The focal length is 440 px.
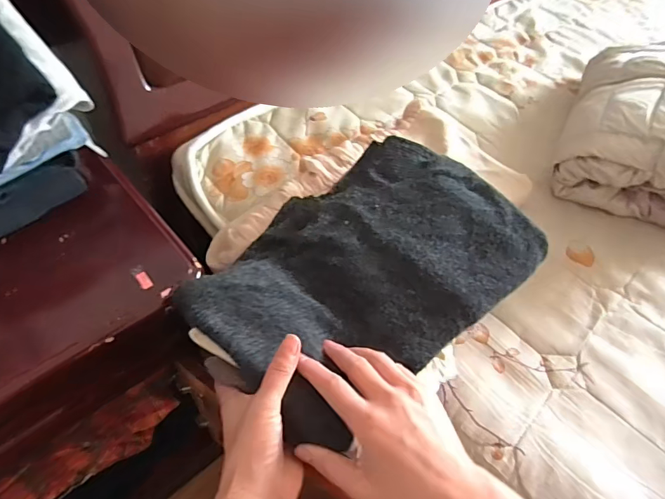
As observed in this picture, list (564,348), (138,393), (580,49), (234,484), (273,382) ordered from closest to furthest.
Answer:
(234,484) < (273,382) < (564,348) < (138,393) < (580,49)

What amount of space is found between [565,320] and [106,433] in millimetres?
625

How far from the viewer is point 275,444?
312 mm

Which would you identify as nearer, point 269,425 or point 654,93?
point 269,425

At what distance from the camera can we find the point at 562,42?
3.570 feet

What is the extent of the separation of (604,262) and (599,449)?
0.948 ft

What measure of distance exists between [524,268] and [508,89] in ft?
2.00

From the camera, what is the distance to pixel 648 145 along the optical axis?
1.974 feet

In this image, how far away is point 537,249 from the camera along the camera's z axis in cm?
45.6

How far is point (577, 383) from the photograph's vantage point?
51.4 cm

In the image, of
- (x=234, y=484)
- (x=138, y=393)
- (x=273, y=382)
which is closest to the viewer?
(x=234, y=484)

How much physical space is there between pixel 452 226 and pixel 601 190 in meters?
0.37

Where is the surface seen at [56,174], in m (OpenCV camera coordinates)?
(-0.297, -0.081, 0.472)

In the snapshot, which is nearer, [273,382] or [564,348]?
[273,382]

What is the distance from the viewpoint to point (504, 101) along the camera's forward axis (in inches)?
35.07

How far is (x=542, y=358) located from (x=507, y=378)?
58 millimetres

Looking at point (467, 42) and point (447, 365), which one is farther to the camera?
point (467, 42)

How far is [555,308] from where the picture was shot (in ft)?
1.92

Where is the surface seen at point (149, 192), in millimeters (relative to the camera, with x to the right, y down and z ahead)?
(-321, -99, 769)

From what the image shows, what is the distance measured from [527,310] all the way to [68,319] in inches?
23.29

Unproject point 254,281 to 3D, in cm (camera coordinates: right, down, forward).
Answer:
(-7.2, 3.0, 40.6)

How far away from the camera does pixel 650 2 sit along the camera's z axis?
1.29 metres

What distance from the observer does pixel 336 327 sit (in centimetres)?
41.2
